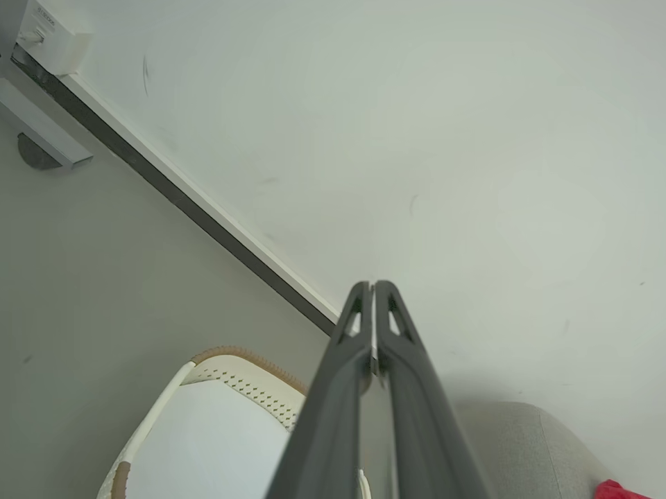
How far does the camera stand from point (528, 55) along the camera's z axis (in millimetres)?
418

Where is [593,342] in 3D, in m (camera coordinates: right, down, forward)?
(0.530, 0.192, 0.648)

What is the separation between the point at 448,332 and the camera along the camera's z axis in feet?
2.34

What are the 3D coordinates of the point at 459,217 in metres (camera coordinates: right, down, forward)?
(0.214, -0.055, 0.565)

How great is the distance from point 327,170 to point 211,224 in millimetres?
264

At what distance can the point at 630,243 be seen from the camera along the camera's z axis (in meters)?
0.52

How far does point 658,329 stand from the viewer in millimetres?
599

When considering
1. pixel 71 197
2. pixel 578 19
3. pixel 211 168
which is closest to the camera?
pixel 578 19

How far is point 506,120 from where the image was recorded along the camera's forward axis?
467mm

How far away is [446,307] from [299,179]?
1.255 feet

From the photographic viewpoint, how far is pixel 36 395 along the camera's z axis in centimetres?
39.3

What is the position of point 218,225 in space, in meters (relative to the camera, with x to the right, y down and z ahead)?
(-0.223, -0.046, 0.677)

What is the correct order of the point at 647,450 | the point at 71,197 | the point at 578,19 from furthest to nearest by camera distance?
the point at 647,450, the point at 71,197, the point at 578,19

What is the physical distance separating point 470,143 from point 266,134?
0.32 meters

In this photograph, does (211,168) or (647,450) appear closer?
(211,168)

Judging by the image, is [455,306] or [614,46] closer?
[614,46]

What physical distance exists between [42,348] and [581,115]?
758mm

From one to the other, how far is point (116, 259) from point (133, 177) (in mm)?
174

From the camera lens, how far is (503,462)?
54.9 cm

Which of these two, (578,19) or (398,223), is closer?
(578,19)

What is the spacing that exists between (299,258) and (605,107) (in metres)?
0.56

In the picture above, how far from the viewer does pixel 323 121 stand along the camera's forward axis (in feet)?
1.73

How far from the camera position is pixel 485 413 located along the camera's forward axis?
2.104 ft
